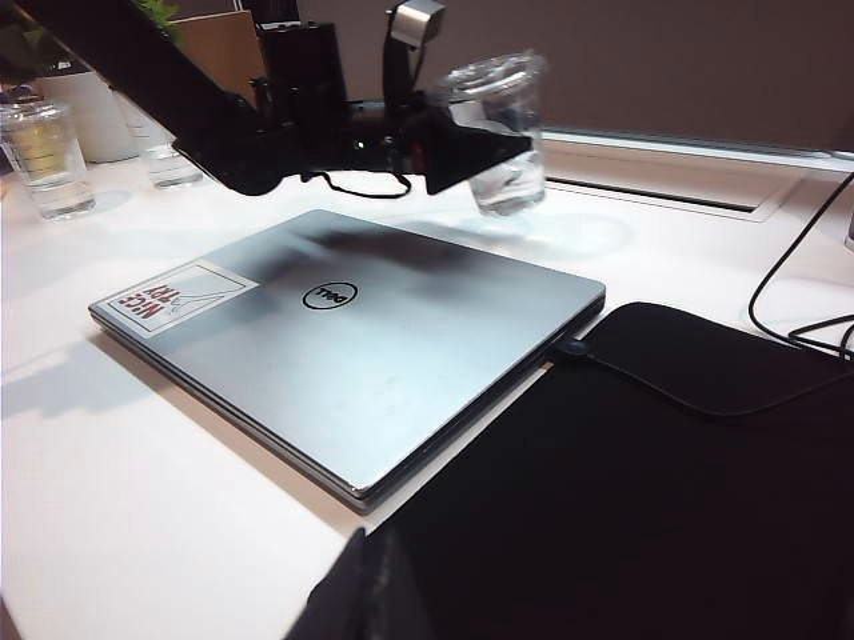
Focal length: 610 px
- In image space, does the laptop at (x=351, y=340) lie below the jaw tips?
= no
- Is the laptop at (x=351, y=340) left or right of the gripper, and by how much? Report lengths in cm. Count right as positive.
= -5.0
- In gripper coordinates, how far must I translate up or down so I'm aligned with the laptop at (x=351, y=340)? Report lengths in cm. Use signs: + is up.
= -13.3
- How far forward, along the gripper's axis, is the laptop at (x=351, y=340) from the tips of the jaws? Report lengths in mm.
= 260
